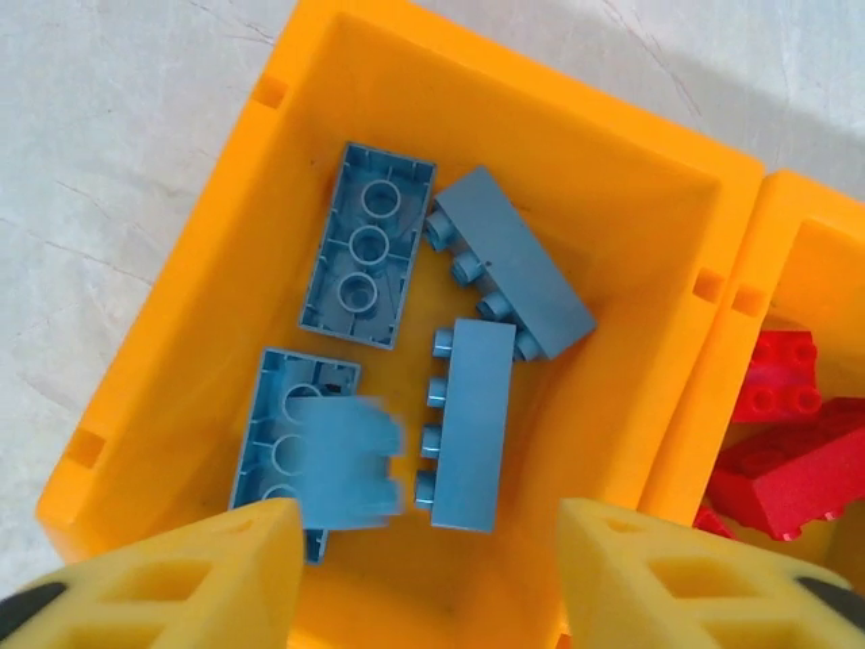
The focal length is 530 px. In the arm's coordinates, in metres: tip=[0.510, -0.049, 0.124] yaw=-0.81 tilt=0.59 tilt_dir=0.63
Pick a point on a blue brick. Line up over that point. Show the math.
Blue brick: at (341, 460)
Going straight down, the gripper lands at: (403, 461)
Error right in the picture ≈ -0.019 m
Error up in the picture ≈ 0.004 m
Picture right, in the arm's axes = (cos(yaw), sin(yaw)) = (cos(-0.81), sin(-0.81)) = (0.689, -0.724)
Picture up, in the arm's axes = (-sin(yaw), cos(yaw)) = (0.724, 0.689)
Move = error right · picture right + error up · picture up = -0.019 · (0.689, -0.724) + 0.004 · (0.724, 0.689) = (-0.010, 0.017) m
Target = tip + move = (0.510, -0.049) + (-0.010, 0.017) = (0.500, -0.032) m
Distance to move = √((-0.010)² + 0.017²) = 0.01972 m
Lined up before the move (within 0.02 m)? 0.01972 < 0.02, so yes
